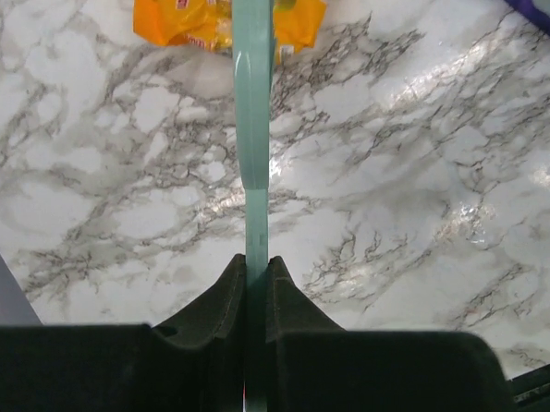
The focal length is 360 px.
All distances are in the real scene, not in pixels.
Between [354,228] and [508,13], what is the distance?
26.0 centimetres

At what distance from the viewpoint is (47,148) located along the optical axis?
424 mm

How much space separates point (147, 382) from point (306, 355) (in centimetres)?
1.5

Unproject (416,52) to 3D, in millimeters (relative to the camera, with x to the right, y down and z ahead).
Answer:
(144, -156, 370)

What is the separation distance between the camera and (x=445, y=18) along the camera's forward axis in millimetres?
364

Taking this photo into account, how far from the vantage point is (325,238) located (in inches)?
15.73

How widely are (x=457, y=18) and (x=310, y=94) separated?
162mm

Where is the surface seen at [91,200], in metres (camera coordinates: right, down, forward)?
(-0.216, -0.006, 0.425)

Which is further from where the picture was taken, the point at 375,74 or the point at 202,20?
the point at 375,74

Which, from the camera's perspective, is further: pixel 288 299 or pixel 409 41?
pixel 409 41

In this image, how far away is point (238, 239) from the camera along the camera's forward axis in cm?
41.1

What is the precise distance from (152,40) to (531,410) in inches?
22.02

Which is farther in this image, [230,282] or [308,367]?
[230,282]

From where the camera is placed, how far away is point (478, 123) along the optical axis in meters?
0.371

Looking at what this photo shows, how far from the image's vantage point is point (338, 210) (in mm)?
395

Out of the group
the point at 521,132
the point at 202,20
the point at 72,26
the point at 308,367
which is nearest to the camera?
the point at 308,367

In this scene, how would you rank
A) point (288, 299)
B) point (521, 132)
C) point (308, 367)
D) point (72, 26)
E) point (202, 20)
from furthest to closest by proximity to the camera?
point (72, 26) > point (521, 132) > point (202, 20) > point (288, 299) > point (308, 367)

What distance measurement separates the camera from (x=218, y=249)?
0.414m

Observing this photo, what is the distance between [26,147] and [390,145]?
1.373 ft

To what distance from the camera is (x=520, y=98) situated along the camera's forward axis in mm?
364

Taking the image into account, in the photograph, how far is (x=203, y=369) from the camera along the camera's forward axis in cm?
4.9

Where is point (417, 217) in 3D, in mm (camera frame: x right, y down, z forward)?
(152, 13, 387)

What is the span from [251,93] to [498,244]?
0.373 meters
